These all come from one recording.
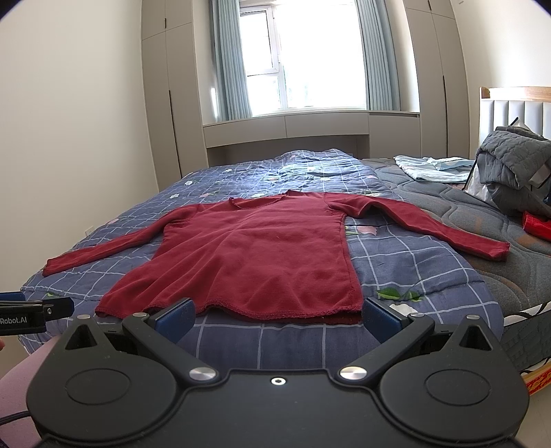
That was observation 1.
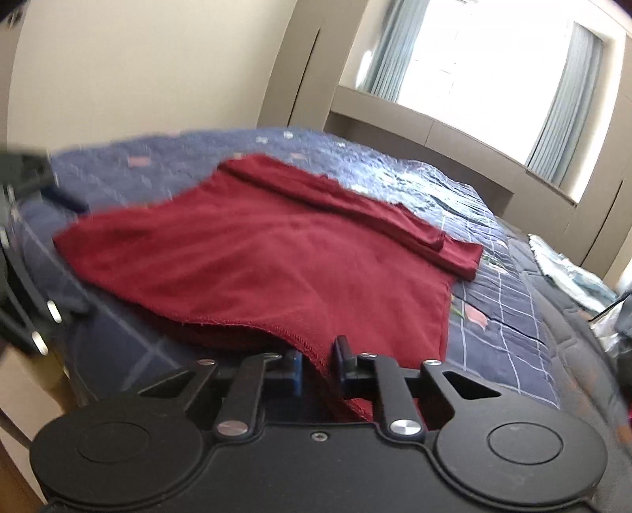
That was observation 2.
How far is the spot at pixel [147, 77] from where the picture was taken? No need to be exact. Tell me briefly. Its depth is about 1.0 m.
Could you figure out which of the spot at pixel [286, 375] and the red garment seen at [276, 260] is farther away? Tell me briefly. the red garment seen at [276, 260]
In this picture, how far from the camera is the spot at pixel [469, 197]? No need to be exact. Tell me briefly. About 1.1 m.
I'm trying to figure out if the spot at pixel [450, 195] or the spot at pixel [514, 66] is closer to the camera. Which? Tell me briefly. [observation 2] The nearer one is the spot at pixel [450, 195].
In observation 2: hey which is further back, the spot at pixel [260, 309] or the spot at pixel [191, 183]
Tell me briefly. Probably the spot at pixel [191, 183].
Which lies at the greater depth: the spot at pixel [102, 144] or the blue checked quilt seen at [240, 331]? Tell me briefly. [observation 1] The spot at pixel [102, 144], by depth.
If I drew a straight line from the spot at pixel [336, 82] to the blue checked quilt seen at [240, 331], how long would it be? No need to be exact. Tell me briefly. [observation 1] Close to 2.6 m.
